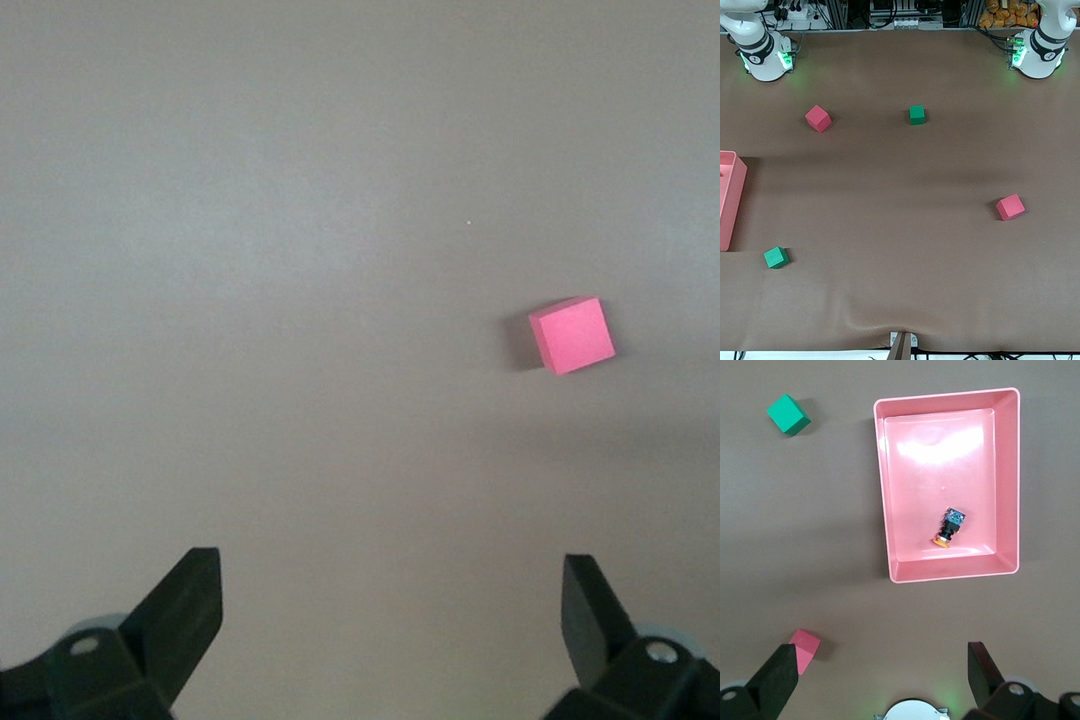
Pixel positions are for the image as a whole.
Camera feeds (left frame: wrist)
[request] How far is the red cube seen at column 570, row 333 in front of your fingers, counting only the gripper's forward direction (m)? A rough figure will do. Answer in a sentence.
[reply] The axial distance from the jaws to the red cube seen at column 570, row 333 is 0.40 meters.
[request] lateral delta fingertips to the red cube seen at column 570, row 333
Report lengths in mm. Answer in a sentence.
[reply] I need to move sideways to line up with the red cube seen at column 570, row 333, and the move is 144 millimeters to the right.
